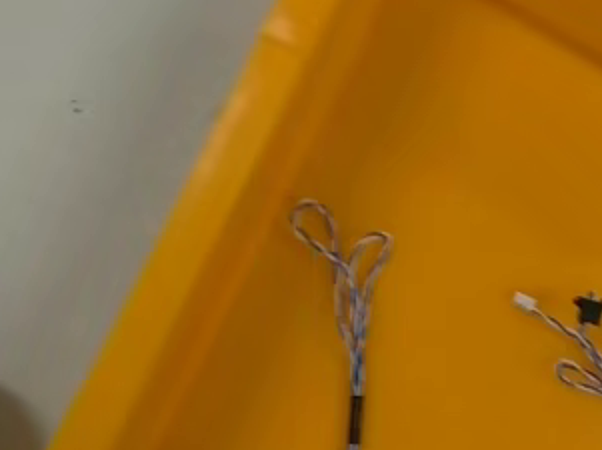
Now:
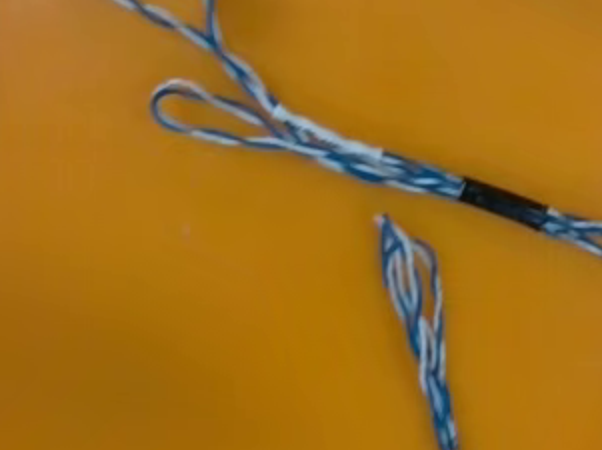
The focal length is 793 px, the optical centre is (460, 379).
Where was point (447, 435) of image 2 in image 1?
out of view
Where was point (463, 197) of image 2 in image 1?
out of view
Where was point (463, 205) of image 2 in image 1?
out of view
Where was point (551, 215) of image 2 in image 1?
out of view
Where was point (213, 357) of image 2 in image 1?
out of view
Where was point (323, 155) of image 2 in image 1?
out of view
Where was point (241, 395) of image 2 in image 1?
out of view
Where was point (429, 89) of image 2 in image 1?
out of view
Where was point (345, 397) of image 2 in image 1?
out of view
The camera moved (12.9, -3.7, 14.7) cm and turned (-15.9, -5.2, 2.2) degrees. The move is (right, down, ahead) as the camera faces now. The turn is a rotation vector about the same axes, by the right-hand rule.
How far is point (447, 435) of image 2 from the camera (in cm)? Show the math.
In image 1: out of view, so can't triangulate
Depth by eye ≈ 19.3 cm
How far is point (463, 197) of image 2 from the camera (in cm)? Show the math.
In image 1: out of view, so can't triangulate
Depth by eye ≈ 17.3 cm
